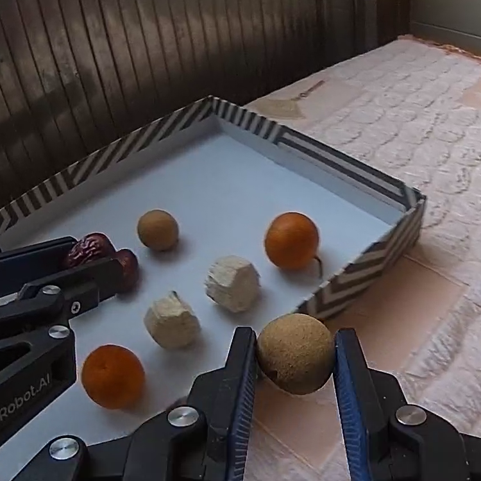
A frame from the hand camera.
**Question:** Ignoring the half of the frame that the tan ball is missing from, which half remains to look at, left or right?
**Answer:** left

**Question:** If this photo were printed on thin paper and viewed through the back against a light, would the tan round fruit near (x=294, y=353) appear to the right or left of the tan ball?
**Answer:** left

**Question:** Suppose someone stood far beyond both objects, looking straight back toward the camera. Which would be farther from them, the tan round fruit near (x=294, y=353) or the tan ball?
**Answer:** the tan round fruit

